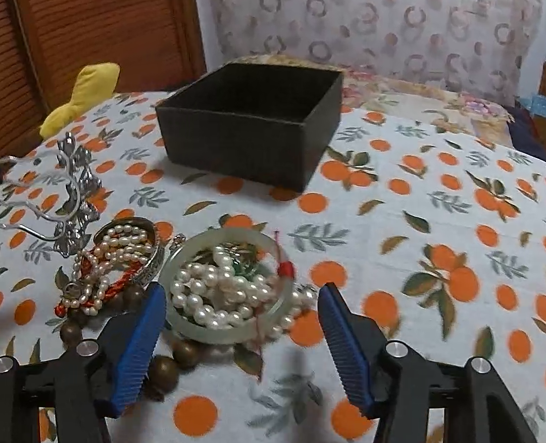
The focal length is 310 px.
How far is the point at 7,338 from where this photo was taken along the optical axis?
135mm

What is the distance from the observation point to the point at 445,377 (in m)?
0.07

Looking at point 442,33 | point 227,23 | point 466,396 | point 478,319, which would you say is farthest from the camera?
point 227,23

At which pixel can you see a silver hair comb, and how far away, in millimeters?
(84, 213), 129 millimeters

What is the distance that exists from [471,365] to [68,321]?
189mm

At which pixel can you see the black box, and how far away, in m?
(254, 127), 0.199 m

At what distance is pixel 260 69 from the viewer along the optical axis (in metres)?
0.29

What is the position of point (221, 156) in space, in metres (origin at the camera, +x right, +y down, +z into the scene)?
(-0.040, -0.050, 0.231)

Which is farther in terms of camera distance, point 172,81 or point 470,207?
point 172,81

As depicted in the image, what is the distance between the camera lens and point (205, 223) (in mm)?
207

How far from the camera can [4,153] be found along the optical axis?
587mm

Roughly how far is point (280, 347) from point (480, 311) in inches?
4.76

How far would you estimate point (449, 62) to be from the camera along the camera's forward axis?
154.9 cm

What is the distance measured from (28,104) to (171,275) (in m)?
0.88

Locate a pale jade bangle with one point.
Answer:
(228,285)

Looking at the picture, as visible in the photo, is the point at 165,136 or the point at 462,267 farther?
the point at 165,136

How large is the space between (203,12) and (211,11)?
6.1 cm

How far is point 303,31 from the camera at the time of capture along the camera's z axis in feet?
5.87

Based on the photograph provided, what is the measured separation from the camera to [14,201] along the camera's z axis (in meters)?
0.24

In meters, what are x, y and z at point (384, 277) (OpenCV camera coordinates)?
(0.066, 0.033, 0.170)
